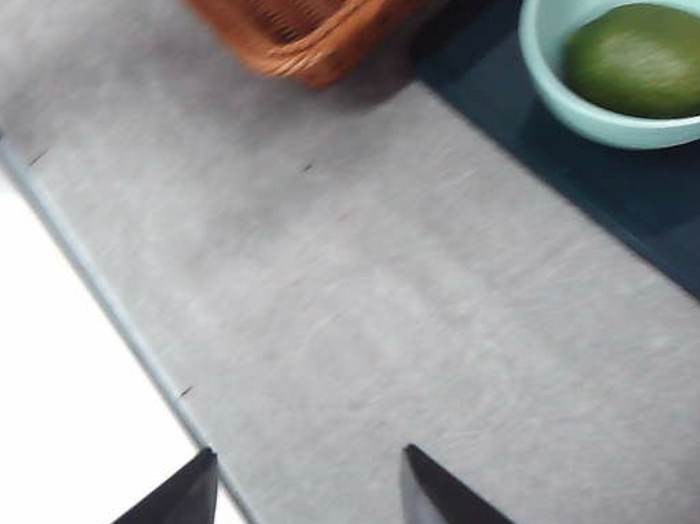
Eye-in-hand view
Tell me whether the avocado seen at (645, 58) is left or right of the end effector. right
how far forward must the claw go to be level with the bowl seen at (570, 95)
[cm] ~20.6 centimeters
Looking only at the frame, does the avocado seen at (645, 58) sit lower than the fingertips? no
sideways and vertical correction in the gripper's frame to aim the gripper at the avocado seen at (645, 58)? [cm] right by 15.6 centimeters, up by 8.1 centimeters
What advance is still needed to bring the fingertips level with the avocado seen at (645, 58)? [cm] ~20.5 centimeters
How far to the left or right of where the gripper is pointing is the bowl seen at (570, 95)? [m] right by 0.123 meters
